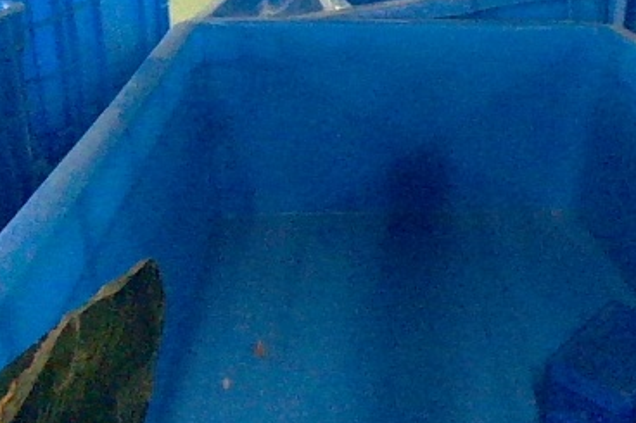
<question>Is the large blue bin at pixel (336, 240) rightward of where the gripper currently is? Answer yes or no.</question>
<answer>No</answer>
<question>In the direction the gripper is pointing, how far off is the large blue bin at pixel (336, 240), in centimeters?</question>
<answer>34.3cm</answer>
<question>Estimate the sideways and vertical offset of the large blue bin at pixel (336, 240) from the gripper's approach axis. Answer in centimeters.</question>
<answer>Left by 4.6cm, down by 26.5cm</answer>
